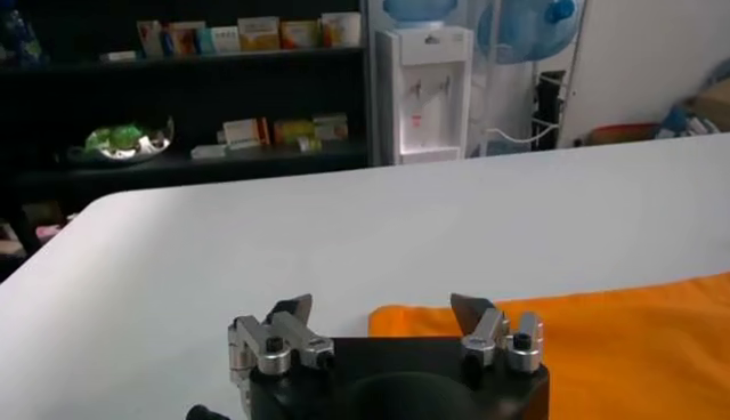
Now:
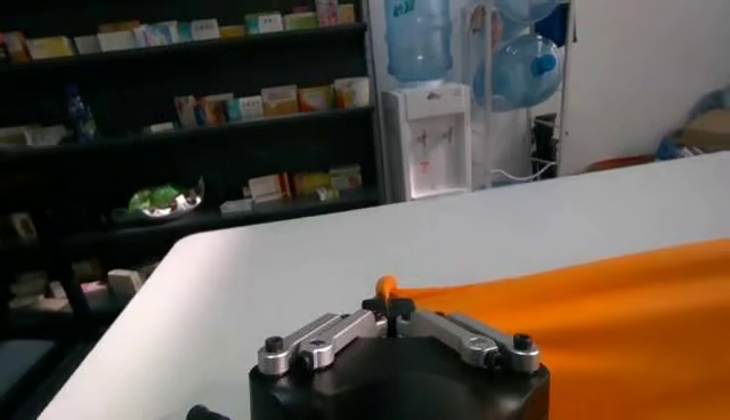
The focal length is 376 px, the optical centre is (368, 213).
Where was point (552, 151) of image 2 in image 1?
[555, 112]
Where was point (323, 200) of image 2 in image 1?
[304, 151]
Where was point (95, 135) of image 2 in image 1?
[40, 59]
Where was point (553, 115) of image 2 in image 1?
[561, 73]
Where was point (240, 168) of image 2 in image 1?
[213, 109]
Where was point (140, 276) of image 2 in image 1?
hidden
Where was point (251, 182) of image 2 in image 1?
[226, 125]
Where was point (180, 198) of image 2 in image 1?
[144, 139]
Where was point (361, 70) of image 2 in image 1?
[352, 4]
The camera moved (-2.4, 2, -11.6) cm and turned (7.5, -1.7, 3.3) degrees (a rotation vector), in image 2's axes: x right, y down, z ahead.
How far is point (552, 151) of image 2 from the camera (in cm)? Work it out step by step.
Match in image 1: (555, 112)
Lens distortion: small
Corrected for the turn = (555, 112) rotated by (-7.5, 1.7, -3.3) degrees = (559, 151)
Disparity in x = 559 - 552 = 7 px, too small to triangulate
Depth by eye ≈ 182.4 cm
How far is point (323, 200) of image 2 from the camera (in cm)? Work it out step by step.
Match in image 1: (304, 151)
Lens distortion: small
Corrected for the turn = (304, 151) rotated by (-7.5, 1.7, -3.3) degrees = (314, 204)
Disparity in x = 314 - 323 = -9 px, too small to triangulate
Depth by eye ≈ 167.1 cm
